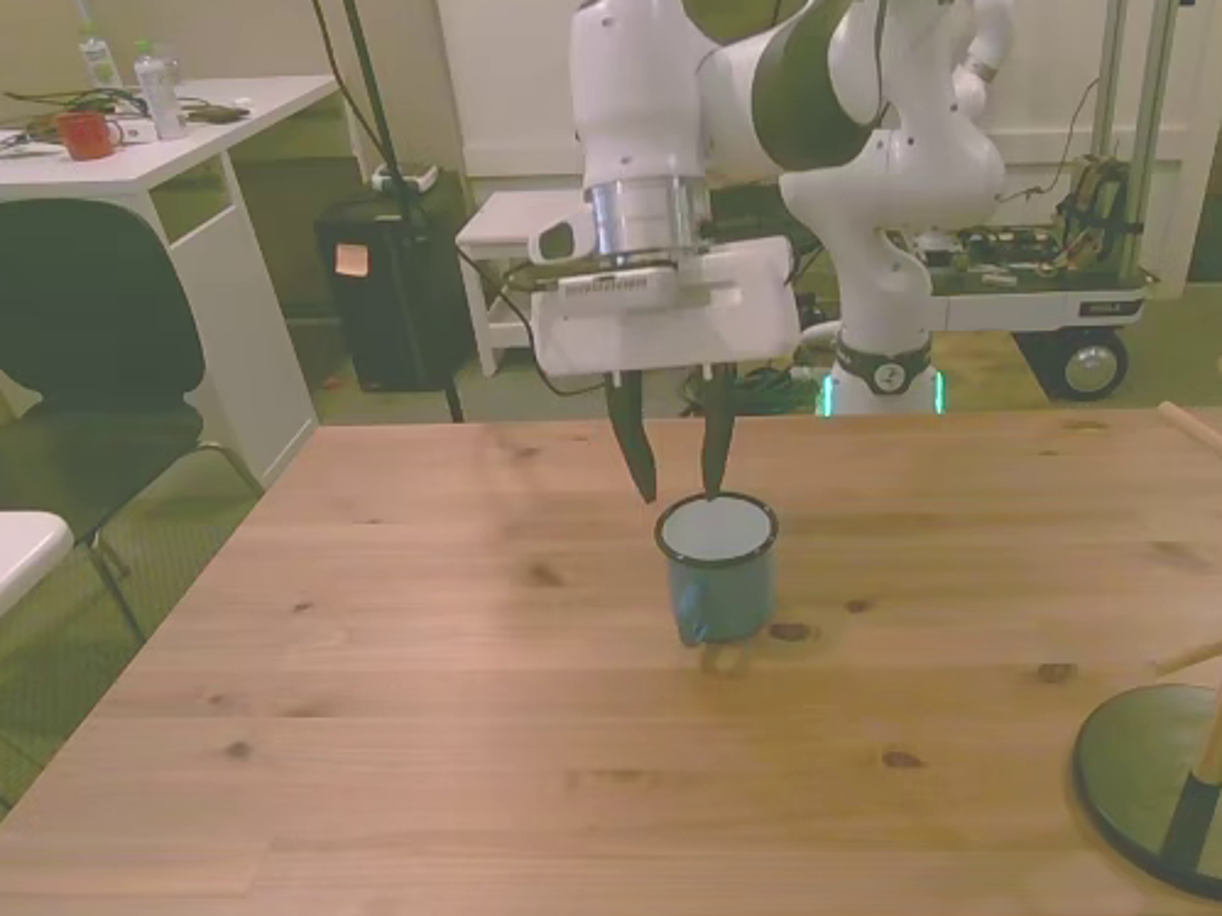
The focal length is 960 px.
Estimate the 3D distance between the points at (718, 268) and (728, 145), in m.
0.099
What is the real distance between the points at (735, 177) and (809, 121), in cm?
9.4
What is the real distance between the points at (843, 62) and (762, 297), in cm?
16.1
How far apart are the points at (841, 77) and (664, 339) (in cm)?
20.8
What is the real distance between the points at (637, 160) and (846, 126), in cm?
14.1
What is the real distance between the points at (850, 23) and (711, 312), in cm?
21.5
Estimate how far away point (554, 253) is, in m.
0.676
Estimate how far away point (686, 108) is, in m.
0.640
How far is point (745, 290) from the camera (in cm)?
64.4
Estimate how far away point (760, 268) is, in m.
0.637
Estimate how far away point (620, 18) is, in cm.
61.5
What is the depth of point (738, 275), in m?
0.644
